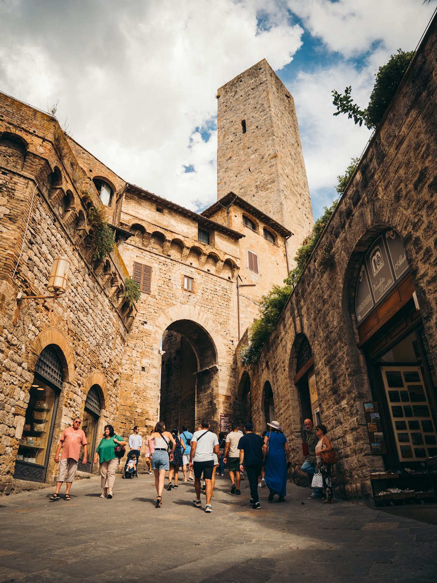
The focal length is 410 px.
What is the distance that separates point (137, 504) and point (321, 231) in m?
5.84

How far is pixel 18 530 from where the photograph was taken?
413 cm

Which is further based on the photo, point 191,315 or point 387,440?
point 191,315

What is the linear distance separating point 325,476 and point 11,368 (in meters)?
5.16

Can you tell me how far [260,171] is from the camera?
27.6 metres

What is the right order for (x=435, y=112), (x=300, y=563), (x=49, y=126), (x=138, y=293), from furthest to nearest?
(x=138, y=293) > (x=49, y=126) > (x=435, y=112) > (x=300, y=563)

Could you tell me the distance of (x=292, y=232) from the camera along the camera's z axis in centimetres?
2581

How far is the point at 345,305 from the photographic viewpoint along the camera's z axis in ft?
21.4

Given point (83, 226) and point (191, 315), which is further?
point (191, 315)

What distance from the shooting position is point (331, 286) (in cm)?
699

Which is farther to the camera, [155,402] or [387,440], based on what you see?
[155,402]

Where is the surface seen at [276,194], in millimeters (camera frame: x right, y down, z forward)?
(3728, -6171, 26078)

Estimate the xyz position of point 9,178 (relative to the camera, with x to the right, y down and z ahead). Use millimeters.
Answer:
(-3633, -1971, 7105)

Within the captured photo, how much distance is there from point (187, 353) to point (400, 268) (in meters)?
17.3

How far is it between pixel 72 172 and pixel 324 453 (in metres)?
7.26

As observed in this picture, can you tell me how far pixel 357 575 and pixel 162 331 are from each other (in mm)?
14904

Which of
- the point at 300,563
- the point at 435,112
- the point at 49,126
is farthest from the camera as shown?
the point at 49,126

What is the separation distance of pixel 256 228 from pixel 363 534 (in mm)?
21053

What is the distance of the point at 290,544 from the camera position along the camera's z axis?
361 cm

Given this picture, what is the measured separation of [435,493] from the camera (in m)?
4.64

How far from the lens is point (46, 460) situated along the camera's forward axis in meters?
7.80

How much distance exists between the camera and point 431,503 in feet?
15.9

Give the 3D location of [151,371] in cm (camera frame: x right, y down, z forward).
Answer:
(-267, 318, 1625)
